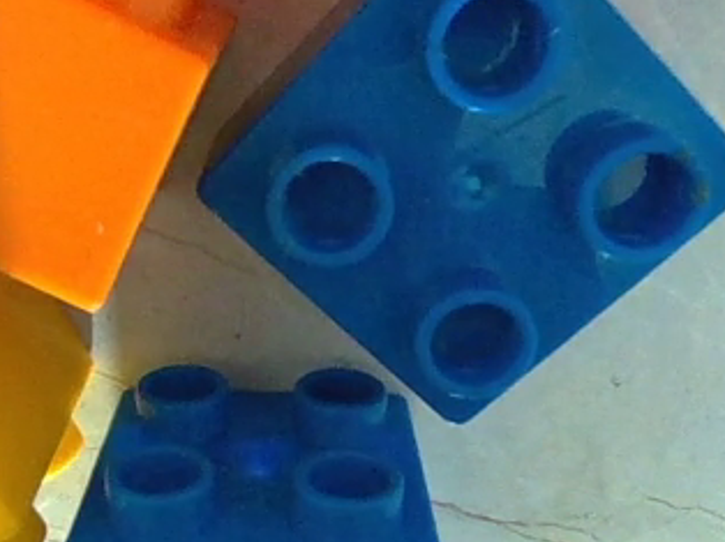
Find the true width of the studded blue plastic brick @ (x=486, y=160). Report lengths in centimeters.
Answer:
3.0 cm
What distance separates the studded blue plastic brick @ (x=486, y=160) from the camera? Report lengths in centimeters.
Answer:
6.8 cm
